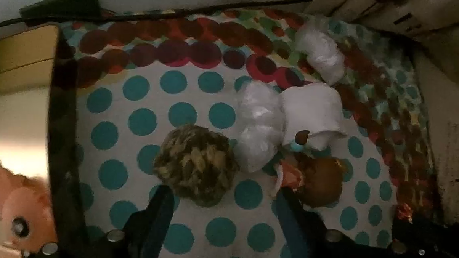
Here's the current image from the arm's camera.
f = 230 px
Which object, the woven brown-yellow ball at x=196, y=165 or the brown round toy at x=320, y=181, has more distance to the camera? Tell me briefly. Looks like the brown round toy.
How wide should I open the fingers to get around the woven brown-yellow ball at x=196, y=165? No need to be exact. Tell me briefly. Close to 52 mm.
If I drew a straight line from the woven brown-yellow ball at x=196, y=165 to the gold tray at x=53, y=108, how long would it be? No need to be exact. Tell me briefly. Roughly 103 mm in a straight line.
